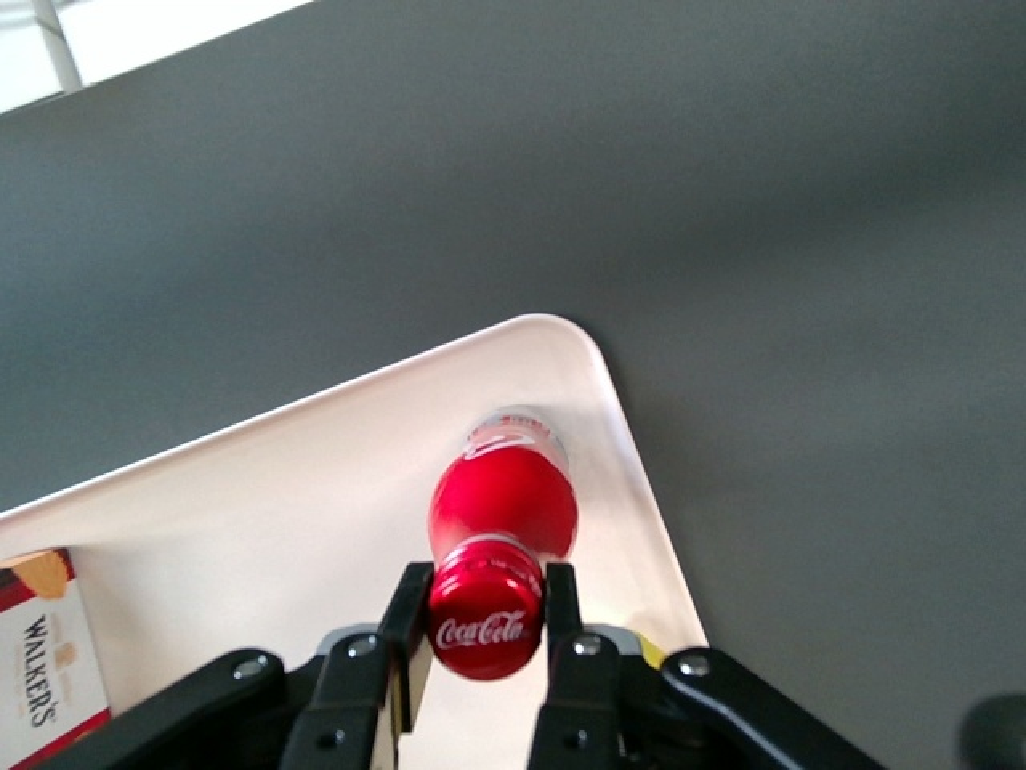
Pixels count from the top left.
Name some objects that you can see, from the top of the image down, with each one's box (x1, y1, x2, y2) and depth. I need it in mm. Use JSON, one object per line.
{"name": "white tray", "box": [0, 314, 705, 770], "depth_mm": 317}
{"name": "Walkers cookie box", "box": [0, 549, 111, 770], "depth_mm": 293}
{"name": "yellow object", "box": [635, 632, 667, 669], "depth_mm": 292}

